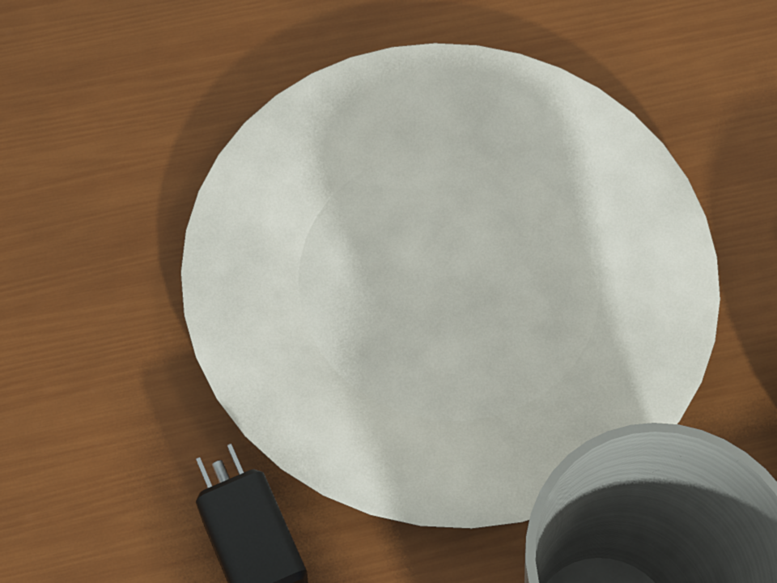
Q1. What distance is there between pixel [680, 197] and pixel [693, 252] (centimetres)?
A1. Somewhere around 2.6cm.

Q2. Can you tell how much farther the camera is from pixel [403, 175] than from the plug located at [248, 527] (centimetres)?
A2. My estimate is 10.3cm.

Q3. How far is the plate located at [446, 280] located from the plug located at [248, 527] (centimetres)?
A3. Around 14.3cm.

Q4. How far back from the lens is pixel [699, 302] (centimetres)?
A4. Pixel [699, 302] sits about 54.6cm away.

Q5. What's the range from the camera to the plate located at [446, 280] (centimetres)?
A5. Its depth is about 55.9cm.

Q6. Need depth of pixel [595, 315] from the camera. Answer in centimetres.
A6. Estimated at 55.5cm.

